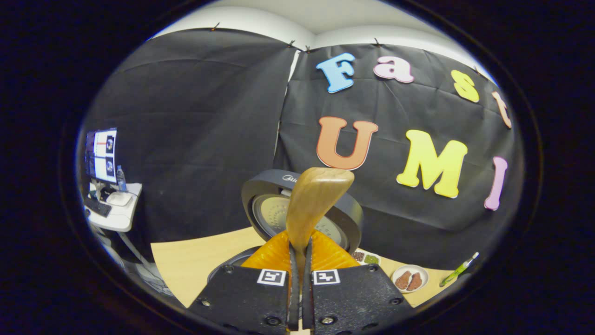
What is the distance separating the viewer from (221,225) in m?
1.066

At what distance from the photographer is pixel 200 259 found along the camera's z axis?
32.3 cm

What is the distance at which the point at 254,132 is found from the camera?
0.886 m

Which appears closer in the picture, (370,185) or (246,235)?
(246,235)

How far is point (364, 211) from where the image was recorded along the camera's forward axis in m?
0.661

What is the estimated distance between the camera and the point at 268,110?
845mm

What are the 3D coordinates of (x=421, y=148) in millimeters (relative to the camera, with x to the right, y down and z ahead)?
(585, -116, 518)

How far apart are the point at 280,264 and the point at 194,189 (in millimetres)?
1226

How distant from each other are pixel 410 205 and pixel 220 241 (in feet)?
2.770

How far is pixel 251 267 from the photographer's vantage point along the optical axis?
71 millimetres

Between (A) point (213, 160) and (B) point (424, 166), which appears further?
(A) point (213, 160)

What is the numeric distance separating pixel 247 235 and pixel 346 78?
1037 mm

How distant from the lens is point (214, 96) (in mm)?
867

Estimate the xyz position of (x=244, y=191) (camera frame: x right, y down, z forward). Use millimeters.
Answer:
(-77, 35, 200)

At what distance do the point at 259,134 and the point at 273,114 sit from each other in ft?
0.544

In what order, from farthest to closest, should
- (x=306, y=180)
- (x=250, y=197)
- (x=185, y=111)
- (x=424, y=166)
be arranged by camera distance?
(x=185, y=111) > (x=424, y=166) > (x=250, y=197) > (x=306, y=180)

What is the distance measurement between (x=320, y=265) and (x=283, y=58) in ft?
4.025

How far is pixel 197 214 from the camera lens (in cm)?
101.2

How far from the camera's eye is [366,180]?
667mm

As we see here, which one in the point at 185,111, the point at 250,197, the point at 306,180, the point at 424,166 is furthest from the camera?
the point at 185,111

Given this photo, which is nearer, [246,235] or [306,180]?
[306,180]

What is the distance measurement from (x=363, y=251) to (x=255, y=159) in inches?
33.14

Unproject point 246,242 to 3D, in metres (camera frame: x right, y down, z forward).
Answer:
(-0.211, 0.330, 0.506)
